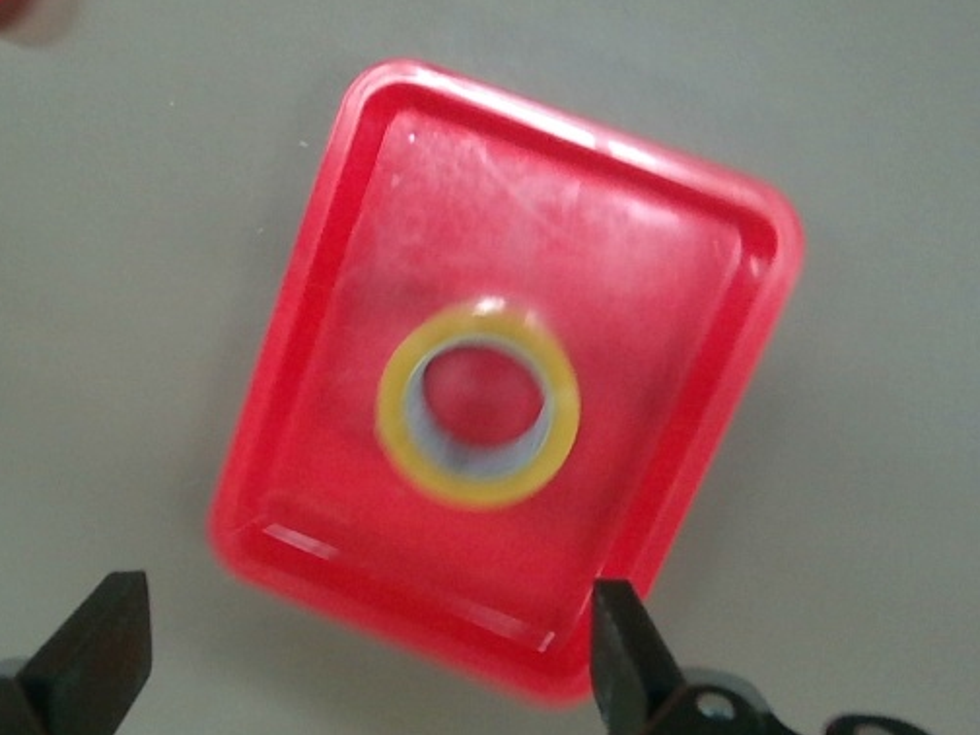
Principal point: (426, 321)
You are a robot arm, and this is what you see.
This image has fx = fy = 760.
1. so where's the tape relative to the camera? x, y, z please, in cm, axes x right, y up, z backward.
(-1.3, -6.2, -45.6)
